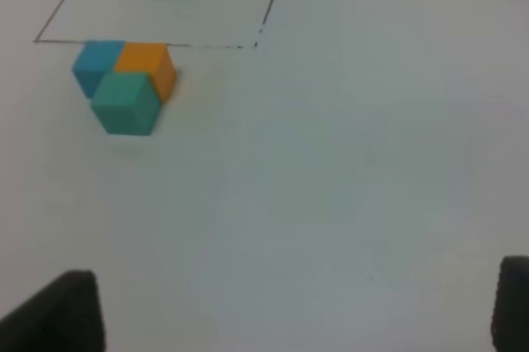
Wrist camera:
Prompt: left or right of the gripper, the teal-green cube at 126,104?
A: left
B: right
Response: A

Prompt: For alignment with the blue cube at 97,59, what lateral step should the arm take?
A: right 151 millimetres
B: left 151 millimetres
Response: B

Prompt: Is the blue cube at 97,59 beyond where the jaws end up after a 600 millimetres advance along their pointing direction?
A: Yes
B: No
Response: B

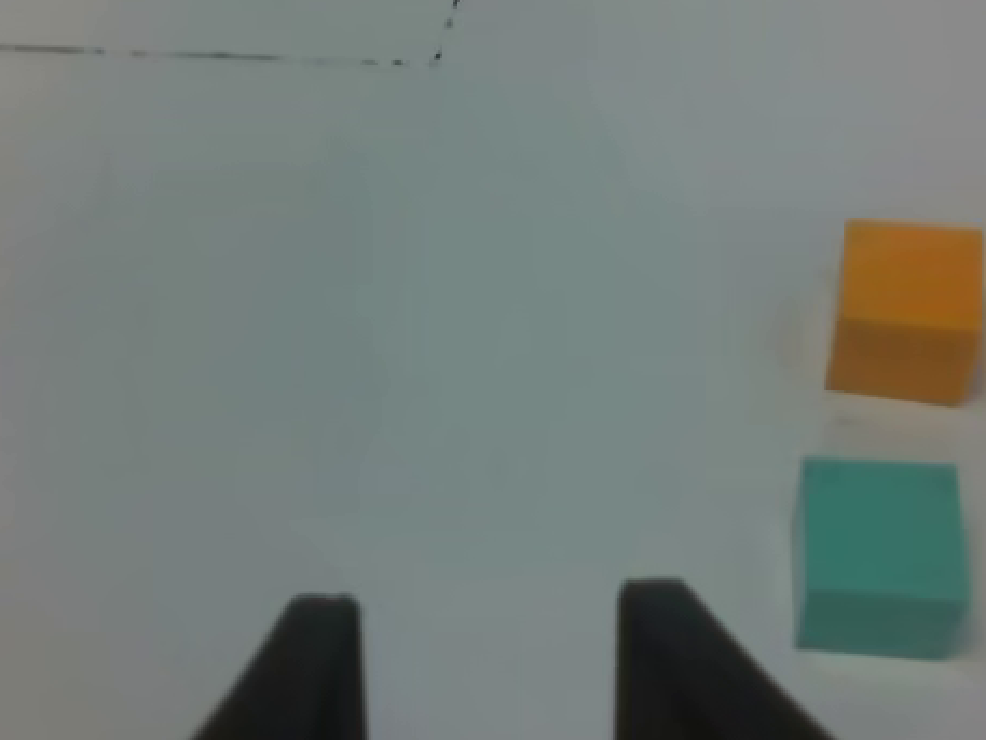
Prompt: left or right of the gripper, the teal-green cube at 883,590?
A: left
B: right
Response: B

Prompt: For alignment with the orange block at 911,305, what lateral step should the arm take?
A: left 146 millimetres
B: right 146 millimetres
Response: B

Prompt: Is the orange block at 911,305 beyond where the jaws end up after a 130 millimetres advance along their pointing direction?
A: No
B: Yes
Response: B

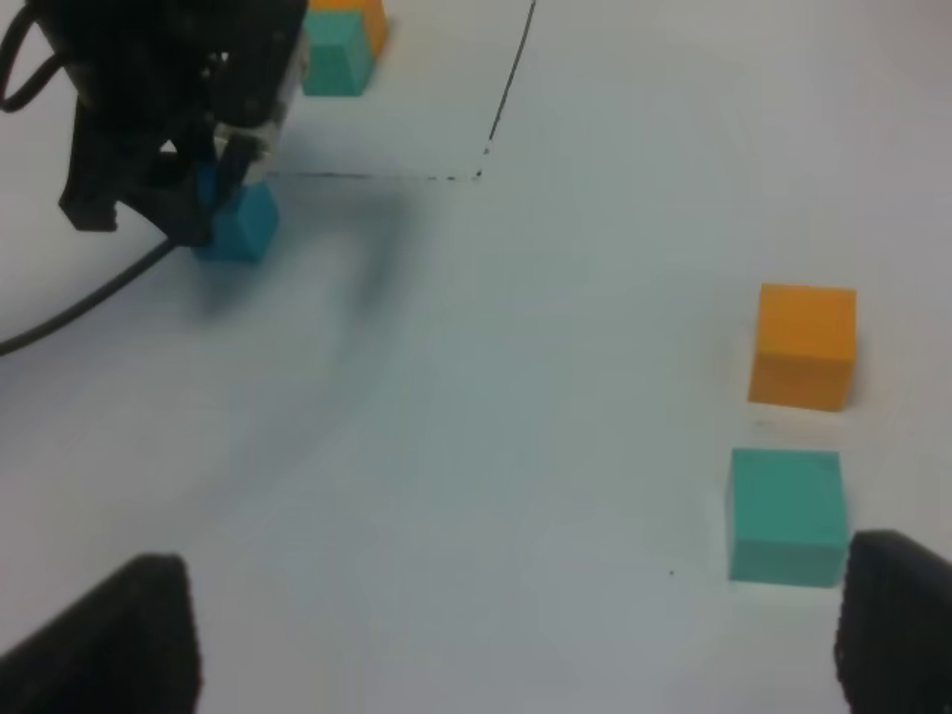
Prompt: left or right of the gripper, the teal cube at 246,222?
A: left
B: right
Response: A

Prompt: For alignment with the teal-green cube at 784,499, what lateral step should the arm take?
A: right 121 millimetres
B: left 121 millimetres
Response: A

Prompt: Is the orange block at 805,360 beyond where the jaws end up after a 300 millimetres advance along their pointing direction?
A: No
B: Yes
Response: A

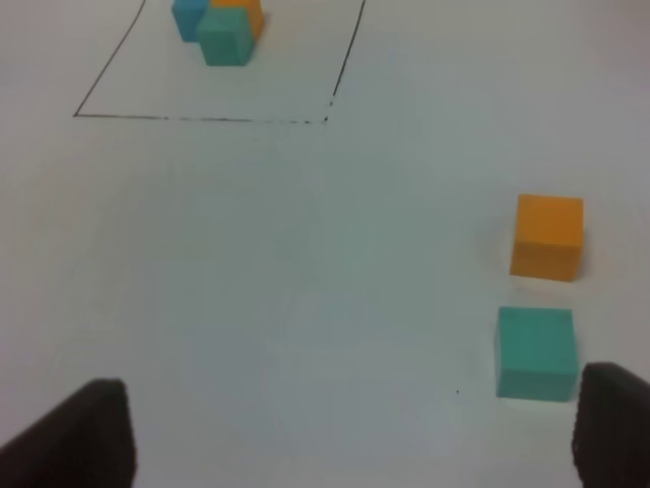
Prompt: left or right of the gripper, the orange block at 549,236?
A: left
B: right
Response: B

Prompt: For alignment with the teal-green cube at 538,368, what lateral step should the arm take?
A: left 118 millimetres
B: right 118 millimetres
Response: B

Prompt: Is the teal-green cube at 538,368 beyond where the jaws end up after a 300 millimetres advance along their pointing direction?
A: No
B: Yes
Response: A

